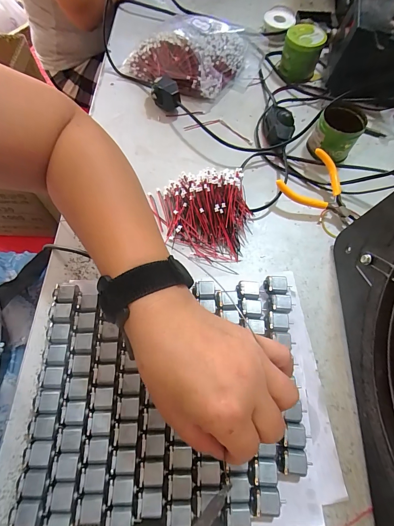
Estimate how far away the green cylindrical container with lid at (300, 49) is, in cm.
43.6
